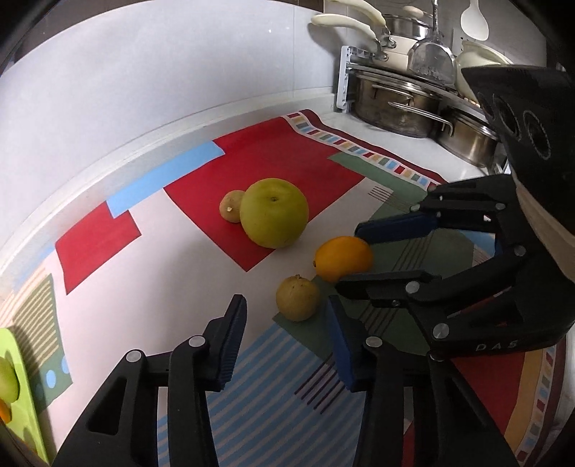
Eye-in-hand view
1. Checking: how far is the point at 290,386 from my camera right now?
It's about 0.103m away.
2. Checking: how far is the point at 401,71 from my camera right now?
It's about 0.285m away.
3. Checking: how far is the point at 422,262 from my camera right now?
It's about 0.158m away.
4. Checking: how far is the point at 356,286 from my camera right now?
It's about 0.119m away.
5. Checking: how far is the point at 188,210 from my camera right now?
It's about 0.199m away.
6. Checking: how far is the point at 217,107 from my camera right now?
It's about 0.267m away.
